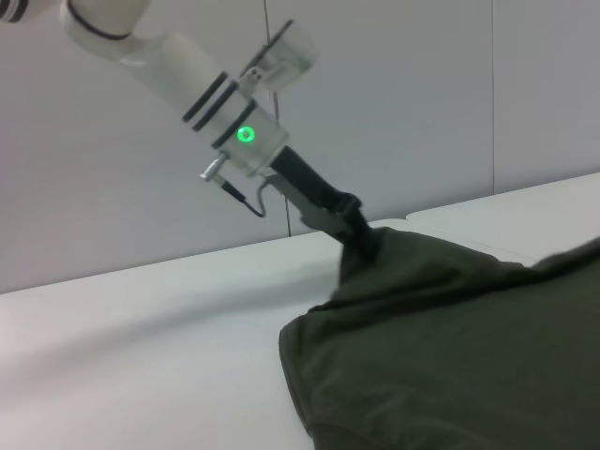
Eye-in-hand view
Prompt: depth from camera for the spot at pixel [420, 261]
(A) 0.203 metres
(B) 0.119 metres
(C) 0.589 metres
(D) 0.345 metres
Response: C

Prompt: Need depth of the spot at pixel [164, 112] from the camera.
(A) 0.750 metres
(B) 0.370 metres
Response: A

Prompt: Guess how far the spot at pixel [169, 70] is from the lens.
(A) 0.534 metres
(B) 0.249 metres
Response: A

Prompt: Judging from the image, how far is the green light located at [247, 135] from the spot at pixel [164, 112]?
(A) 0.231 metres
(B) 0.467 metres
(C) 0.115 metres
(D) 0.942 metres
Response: A

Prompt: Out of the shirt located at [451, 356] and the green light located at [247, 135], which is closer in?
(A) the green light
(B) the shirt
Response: B

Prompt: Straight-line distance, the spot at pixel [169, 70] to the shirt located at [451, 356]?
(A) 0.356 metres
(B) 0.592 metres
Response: A

